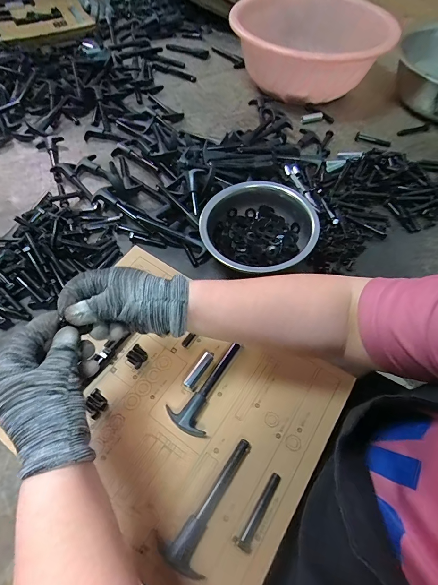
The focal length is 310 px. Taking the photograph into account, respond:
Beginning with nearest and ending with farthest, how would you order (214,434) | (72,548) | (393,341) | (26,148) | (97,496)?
(72,548)
(97,496)
(393,341)
(214,434)
(26,148)

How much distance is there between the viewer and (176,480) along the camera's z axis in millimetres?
340

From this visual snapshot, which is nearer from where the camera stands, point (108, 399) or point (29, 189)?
point (108, 399)

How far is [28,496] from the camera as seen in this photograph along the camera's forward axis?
20.4cm

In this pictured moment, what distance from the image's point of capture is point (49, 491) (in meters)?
0.205

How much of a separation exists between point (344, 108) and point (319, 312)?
716 millimetres

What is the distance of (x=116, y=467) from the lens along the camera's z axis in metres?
0.344

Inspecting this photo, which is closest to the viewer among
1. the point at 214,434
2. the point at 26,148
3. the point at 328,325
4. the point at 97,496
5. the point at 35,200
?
the point at 97,496

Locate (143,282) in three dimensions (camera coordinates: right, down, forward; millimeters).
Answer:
(-73, -10, 302)

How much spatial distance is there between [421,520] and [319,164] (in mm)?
601

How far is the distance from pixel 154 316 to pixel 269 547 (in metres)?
0.257

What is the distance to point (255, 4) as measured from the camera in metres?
0.774

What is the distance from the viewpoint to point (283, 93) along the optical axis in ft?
2.527

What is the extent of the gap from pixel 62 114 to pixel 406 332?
2.777 ft

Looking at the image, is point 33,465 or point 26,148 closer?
point 33,465

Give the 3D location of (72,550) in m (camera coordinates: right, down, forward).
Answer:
(-0.090, 0.158, 0.191)

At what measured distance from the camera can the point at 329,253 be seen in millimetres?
523

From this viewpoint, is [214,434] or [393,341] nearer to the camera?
[393,341]

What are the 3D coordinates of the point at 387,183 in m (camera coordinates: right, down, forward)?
(0.320, -0.208, 0.592)

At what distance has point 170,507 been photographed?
1.070ft

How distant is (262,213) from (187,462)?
0.401 m

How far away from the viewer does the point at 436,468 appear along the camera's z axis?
206 millimetres

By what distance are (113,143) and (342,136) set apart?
0.520 meters
